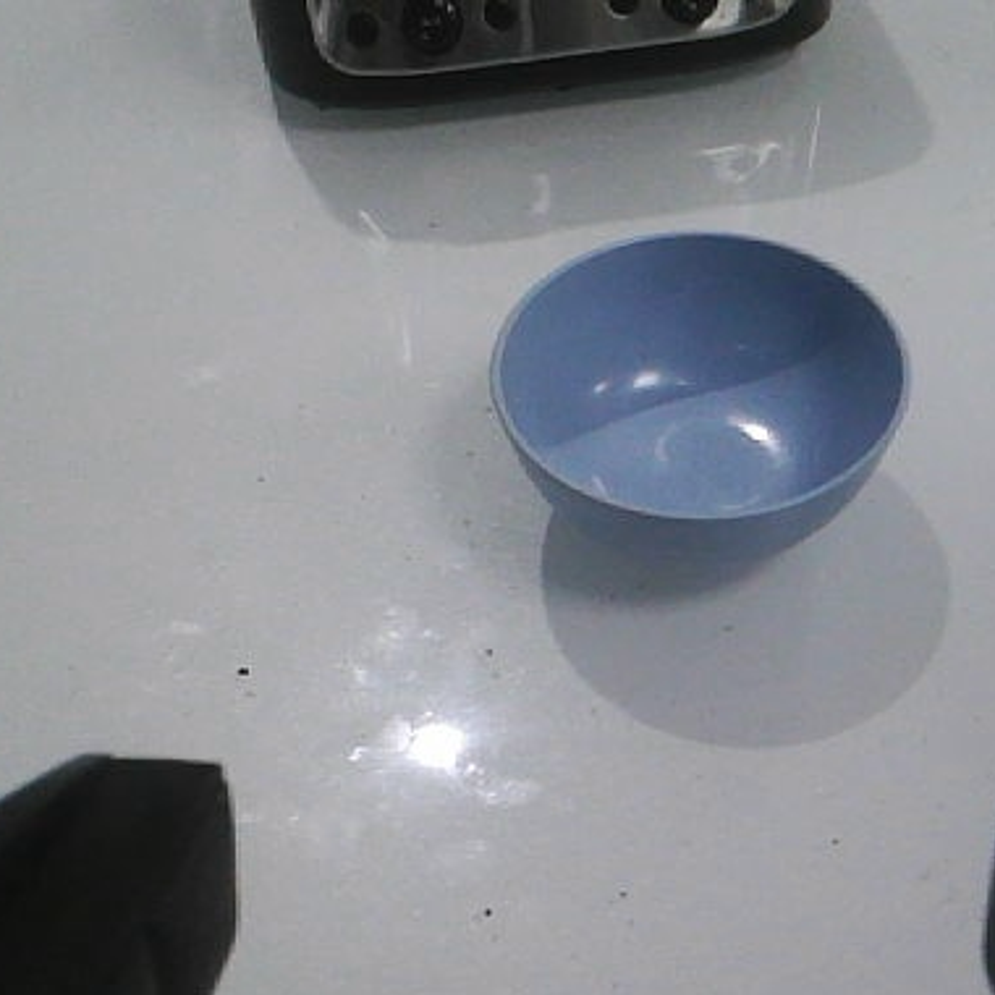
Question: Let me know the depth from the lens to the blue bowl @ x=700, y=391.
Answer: 18.8 inches

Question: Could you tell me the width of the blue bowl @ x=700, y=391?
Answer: 5.2 inches

